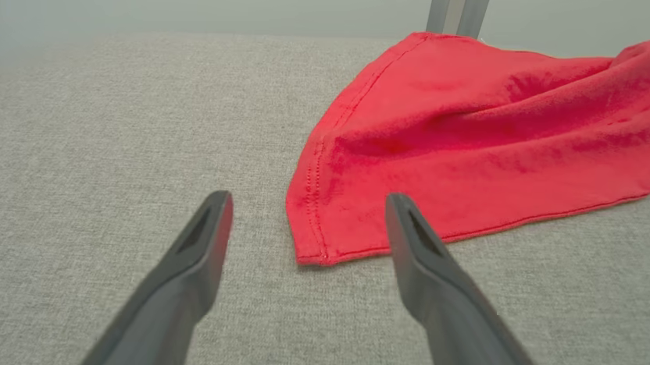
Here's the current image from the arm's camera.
Prompt: camera to the point at x=417, y=55 distance pls
Response: The camera is 0.342 m from the point at x=417, y=55.

Prompt: What's the z-distance of the point at x=570, y=1 from the camera?
Response: 0.664 m or so.

Prompt: how far away is the point at x=251, y=111 from the camera in this shot
Response: Looks like 0.278 m.

Prompt: Camera-to-point at x=388, y=154 range?
Response: About 0.230 m from the camera.

